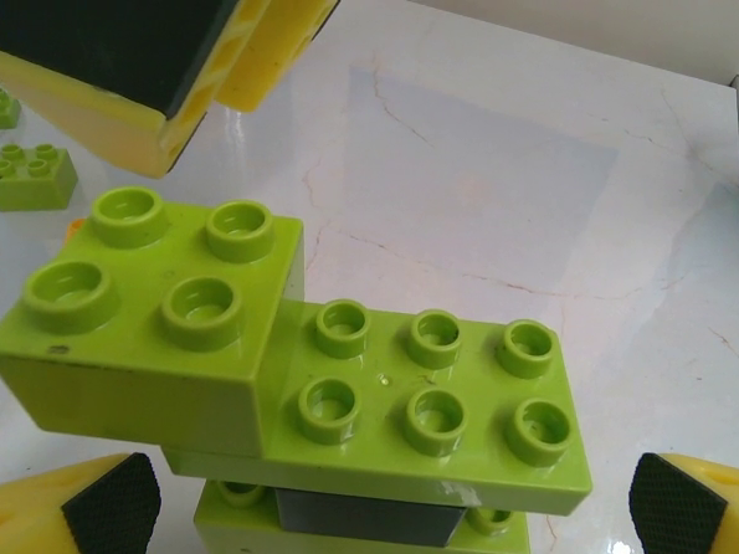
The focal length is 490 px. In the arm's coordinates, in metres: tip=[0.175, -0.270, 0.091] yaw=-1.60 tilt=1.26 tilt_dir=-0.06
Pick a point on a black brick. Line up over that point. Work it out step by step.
Black brick: pixel (360, 516)
Going straight down, the gripper lands at: (393, 479)
Gap right in the picture: about -0.007 m
Gap up in the picture: about -0.009 m
Picture right, in the arm's axes = (cos(yaw), sin(yaw)) = (cos(-1.60), sin(-1.60)) = (-0.029, -1.000)
Picture up, in the arm's axes = (-sin(yaw), cos(yaw)) = (1.000, -0.029)
Move = gap right * picture right + gap up * picture up = -0.007 * (-0.029, -1.000) + (-0.009) * (1.000, -0.029) = (-0.009, 0.007) m
Target = tip + move = (0.175, -0.270) + (-0.009, 0.007) = (0.166, -0.263) m
Distance to move = sqrt((-0.009)^2 + 0.007^2) = 0.011 m
Lined up before moving (within 0.02 m)? 0.011 < 0.02, so yes
